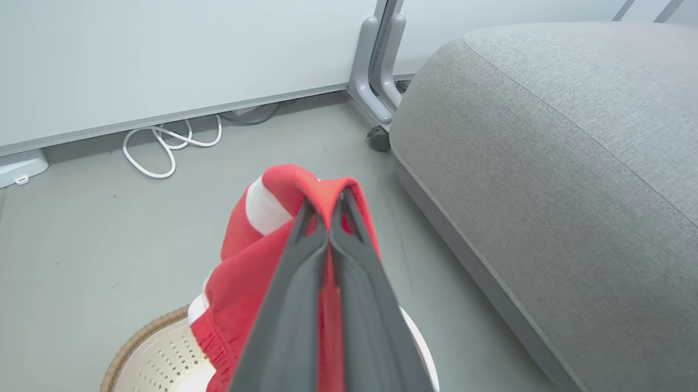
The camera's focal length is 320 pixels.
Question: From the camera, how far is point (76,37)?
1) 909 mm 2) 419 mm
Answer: 2)

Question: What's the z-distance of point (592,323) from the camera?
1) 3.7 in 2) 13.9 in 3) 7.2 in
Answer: 2)

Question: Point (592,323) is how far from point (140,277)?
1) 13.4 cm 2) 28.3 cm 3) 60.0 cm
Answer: 3)

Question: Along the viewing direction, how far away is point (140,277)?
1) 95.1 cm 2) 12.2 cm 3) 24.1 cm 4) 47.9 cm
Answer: 4)

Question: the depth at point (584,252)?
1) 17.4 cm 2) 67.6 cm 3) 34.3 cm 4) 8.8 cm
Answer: 3)

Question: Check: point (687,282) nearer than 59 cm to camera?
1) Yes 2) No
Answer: 1)

